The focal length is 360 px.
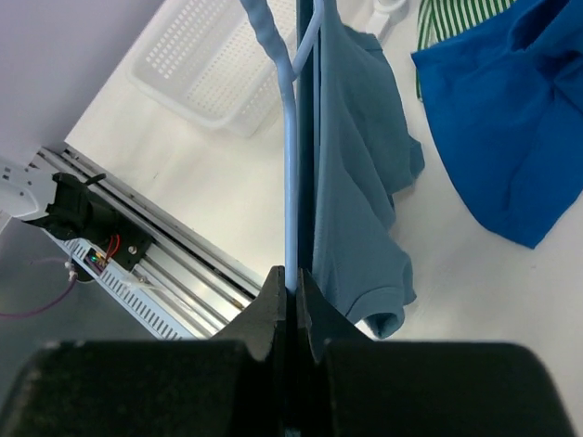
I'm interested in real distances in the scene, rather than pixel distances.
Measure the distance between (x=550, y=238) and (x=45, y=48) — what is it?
918mm

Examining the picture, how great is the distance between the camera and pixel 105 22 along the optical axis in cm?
78.3

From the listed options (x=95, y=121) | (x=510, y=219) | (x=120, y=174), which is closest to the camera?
(x=510, y=219)

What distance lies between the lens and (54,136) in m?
0.806

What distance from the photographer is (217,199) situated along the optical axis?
59.4cm

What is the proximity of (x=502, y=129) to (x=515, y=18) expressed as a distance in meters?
0.186

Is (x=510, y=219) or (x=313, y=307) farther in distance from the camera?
(x=510, y=219)

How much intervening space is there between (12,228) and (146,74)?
43.5 cm

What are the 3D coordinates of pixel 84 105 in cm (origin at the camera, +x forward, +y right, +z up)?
(82.8, -46.9, 25.7)

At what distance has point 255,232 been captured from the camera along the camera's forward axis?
55.2cm

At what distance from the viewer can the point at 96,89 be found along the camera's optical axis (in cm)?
83.0

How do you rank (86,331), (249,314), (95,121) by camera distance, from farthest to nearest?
(95,121) → (86,331) → (249,314)

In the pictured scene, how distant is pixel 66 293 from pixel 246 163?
0.395m

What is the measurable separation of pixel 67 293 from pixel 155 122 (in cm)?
34.9

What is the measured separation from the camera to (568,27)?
0.293 m

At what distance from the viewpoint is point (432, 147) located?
50.1 cm

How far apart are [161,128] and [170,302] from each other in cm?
33.1

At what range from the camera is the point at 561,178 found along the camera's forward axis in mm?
415

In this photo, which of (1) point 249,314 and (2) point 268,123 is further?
(2) point 268,123

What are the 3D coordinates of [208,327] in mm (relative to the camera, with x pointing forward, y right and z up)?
(529, -121, -159)

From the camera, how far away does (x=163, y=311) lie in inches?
22.15

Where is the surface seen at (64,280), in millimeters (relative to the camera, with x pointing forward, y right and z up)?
(652, -409, -112)

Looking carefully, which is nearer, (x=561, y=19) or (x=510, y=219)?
(x=561, y=19)
